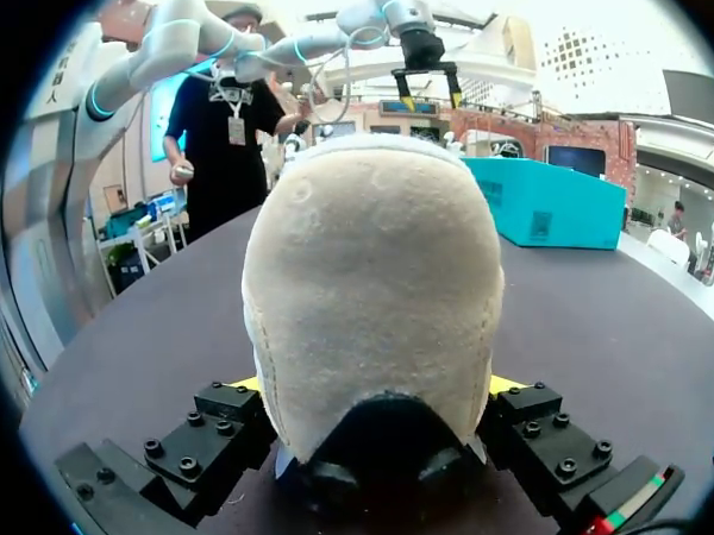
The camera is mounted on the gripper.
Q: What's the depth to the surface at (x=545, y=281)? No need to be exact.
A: Approx. 23 centimeters
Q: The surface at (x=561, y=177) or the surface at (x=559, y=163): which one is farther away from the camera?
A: The surface at (x=559, y=163)
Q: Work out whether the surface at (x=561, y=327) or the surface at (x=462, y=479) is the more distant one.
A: The surface at (x=561, y=327)
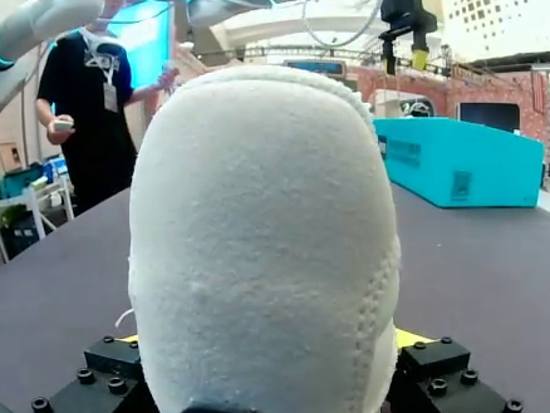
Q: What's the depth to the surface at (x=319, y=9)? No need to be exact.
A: Approx. 486 centimeters
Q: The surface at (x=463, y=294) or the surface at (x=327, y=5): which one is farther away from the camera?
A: The surface at (x=327, y=5)
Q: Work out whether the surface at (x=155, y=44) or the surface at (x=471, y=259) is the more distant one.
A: The surface at (x=155, y=44)
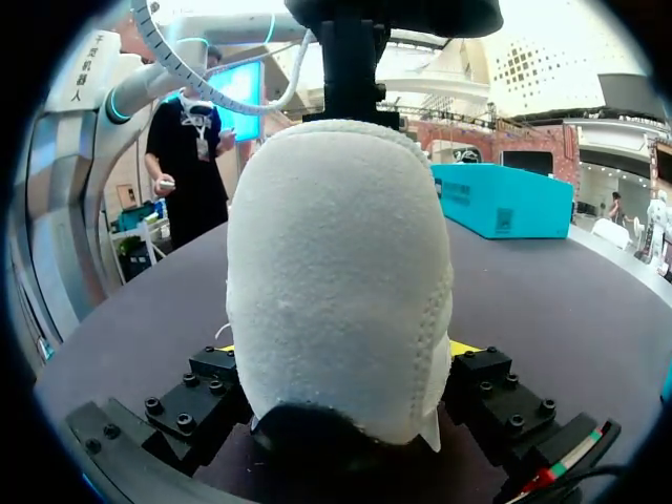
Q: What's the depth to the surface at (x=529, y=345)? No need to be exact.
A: Approx. 12 centimeters
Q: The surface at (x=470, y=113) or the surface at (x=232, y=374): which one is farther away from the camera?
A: The surface at (x=470, y=113)
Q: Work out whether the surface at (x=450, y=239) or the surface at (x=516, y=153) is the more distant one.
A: The surface at (x=516, y=153)
